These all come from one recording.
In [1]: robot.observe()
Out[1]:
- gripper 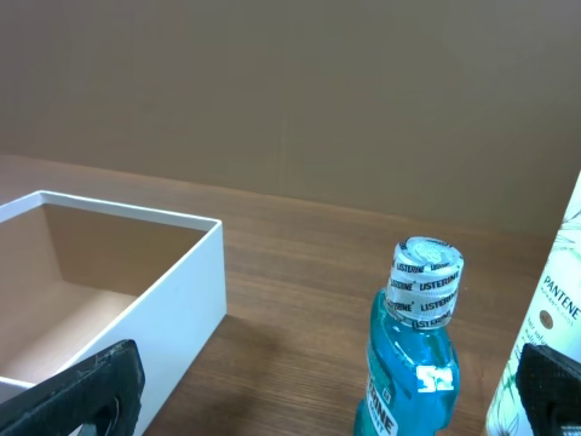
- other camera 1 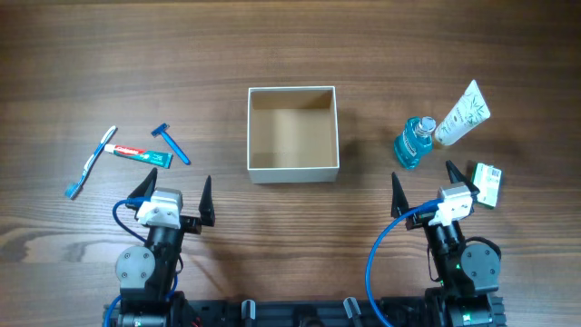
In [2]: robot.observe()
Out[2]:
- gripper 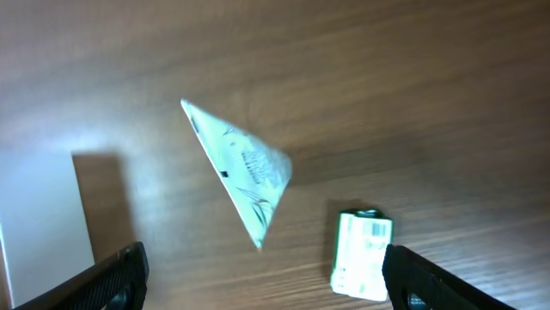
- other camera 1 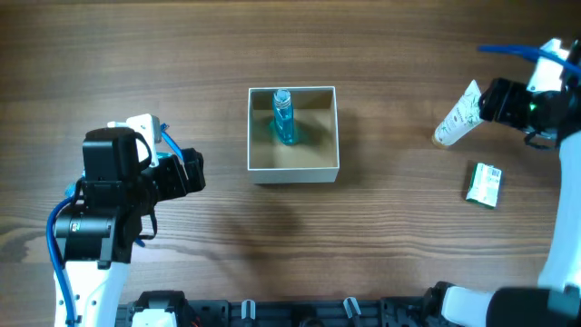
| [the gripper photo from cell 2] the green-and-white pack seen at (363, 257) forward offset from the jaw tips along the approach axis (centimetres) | 15 |
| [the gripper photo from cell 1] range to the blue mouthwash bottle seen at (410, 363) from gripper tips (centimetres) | 9 |
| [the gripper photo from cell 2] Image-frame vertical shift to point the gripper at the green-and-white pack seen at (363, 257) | down |
